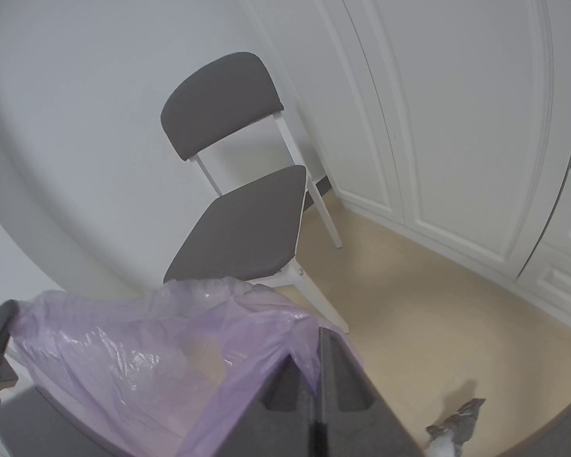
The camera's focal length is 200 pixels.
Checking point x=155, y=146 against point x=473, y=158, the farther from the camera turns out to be point x=155, y=146.
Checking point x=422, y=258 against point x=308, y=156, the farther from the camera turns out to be point x=308, y=156.
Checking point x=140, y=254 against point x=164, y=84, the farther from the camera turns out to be point x=140, y=254.
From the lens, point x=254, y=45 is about 708 mm away.
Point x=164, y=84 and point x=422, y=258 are 1180 mm apart.
